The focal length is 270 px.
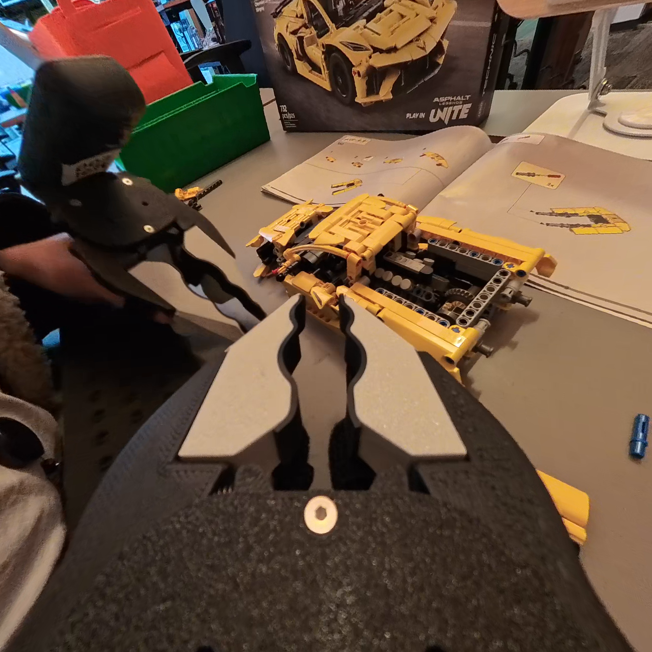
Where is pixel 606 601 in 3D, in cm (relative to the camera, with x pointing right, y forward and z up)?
(11.8, 11.5, -11.6)

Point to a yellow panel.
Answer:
(568,508)

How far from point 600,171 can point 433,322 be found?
0.885 feet

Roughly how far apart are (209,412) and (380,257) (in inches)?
6.87

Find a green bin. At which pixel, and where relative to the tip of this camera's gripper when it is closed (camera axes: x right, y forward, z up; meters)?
(197, 127), offset (-0.226, 0.332, 0.337)

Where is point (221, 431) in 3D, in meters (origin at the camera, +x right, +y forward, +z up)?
(-0.026, 0.068, -0.026)

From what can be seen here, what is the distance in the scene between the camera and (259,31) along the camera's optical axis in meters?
0.47

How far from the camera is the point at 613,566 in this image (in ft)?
0.40

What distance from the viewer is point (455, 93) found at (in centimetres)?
37.2

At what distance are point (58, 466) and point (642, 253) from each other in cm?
45.6

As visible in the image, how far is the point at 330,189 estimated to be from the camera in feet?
1.24

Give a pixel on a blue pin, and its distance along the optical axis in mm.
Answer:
(638, 441), 141 mm

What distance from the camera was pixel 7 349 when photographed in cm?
20.5

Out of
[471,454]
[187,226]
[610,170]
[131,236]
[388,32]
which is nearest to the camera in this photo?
[471,454]

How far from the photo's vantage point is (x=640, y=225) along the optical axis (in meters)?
0.23

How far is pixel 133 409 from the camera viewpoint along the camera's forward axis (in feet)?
0.67

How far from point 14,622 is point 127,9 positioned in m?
1.21

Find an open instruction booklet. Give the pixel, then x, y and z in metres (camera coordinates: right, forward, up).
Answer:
(529, 197), at (0.199, 0.267, 0.125)

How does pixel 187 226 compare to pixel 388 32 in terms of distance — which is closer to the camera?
pixel 187 226

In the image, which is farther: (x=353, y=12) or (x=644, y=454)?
(x=353, y=12)

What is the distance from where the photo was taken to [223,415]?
7.2cm

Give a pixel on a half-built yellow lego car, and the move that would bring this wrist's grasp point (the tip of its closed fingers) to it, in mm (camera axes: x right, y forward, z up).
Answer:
[398,268], offset (56, 54, 28)
